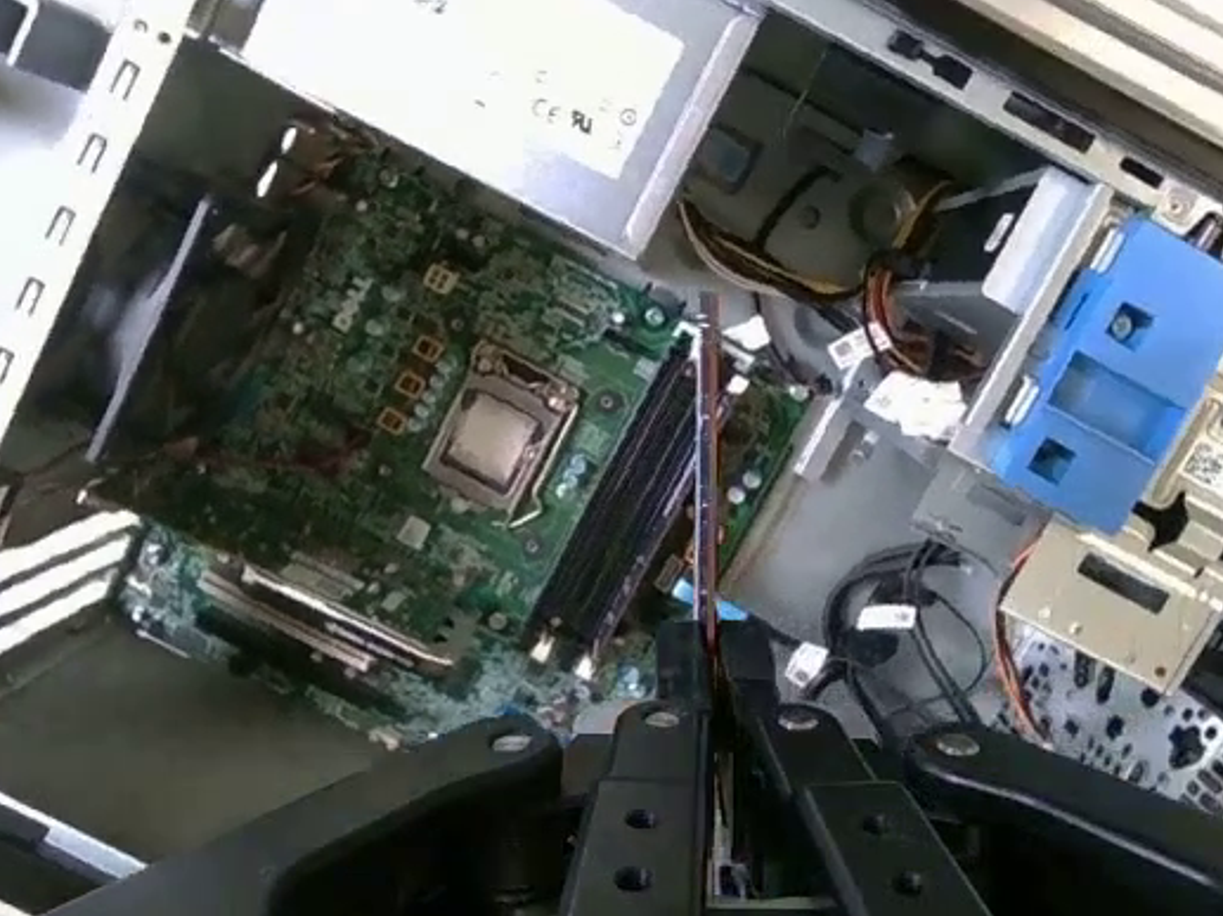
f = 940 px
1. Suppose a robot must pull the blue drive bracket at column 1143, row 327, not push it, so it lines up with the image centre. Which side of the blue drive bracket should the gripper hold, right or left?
left
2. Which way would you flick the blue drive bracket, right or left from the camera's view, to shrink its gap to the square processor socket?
left
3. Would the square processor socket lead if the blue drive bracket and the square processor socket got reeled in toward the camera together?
no
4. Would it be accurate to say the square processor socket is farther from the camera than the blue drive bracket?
yes
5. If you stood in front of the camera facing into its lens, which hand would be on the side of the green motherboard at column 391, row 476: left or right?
right
